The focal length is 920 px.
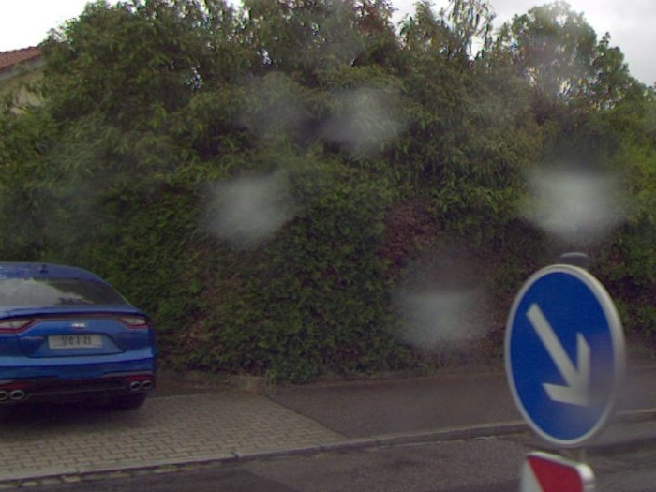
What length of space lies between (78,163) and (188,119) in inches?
56.9

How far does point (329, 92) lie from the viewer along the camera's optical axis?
1115 centimetres

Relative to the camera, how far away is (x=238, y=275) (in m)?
10.7

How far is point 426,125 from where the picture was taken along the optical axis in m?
11.7

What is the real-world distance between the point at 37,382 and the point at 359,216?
166 inches

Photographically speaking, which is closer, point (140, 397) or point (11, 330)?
point (11, 330)

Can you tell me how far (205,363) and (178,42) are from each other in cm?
370

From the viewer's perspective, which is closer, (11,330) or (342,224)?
(11,330)

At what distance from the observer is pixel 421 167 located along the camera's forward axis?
480 inches

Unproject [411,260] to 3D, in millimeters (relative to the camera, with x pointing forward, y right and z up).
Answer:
(11430, 1056, -183)

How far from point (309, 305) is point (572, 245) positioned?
4.07 m

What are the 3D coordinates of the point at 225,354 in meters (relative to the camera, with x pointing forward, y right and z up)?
(10.94, -1.18, -1.22)

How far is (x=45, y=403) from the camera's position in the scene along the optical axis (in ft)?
29.3

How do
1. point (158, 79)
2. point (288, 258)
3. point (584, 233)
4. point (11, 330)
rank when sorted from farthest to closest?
point (584, 233), point (158, 79), point (288, 258), point (11, 330)

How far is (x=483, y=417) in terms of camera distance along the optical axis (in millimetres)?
8868

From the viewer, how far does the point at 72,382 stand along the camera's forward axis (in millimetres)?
8300

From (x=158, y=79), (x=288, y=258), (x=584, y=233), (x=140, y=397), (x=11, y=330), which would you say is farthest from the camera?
(x=584, y=233)

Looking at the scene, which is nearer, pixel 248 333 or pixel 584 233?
pixel 248 333

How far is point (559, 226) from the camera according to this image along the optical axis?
12.4 m

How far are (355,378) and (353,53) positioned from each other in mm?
4217

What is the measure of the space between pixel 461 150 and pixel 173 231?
369cm

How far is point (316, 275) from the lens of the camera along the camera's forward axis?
35.6ft

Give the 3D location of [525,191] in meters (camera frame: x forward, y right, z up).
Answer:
(11.89, 2.59, 0.69)
